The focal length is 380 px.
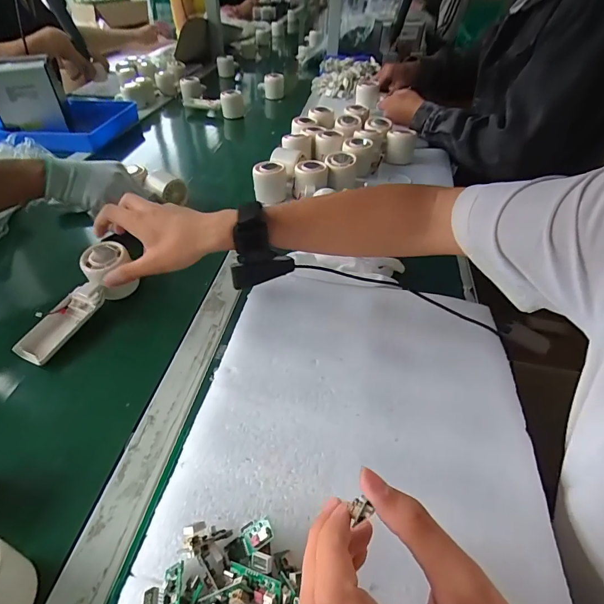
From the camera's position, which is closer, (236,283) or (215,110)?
(236,283)

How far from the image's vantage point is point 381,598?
0.236 m

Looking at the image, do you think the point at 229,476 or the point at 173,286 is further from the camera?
the point at 173,286

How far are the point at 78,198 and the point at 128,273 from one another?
18.9cm

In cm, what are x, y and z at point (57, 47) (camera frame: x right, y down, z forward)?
(-69.4, -72.1, 103.6)

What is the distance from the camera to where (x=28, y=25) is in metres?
1.139

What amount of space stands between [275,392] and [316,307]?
13.0cm

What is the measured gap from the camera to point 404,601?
234mm

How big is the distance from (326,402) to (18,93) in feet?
3.113

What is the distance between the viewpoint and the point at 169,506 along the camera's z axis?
26.4cm

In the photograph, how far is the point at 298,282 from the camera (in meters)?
0.472

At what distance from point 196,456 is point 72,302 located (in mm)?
273

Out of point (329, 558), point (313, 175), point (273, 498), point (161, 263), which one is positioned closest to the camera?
point (329, 558)

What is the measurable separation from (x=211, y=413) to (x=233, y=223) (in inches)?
7.06

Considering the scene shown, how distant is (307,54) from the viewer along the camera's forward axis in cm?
152.4

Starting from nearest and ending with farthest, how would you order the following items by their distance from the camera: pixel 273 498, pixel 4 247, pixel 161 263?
pixel 273 498, pixel 161 263, pixel 4 247

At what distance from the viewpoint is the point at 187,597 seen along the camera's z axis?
8.78 inches

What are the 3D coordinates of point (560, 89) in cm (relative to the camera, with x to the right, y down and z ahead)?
(42.3, -34.8, 64.5)

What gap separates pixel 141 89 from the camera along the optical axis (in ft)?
3.390

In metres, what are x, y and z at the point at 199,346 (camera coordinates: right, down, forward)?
(-0.117, 0.051, 0.417)

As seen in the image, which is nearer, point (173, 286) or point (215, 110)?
point (173, 286)

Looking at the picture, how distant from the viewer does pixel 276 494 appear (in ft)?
0.908

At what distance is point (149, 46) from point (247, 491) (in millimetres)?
1933
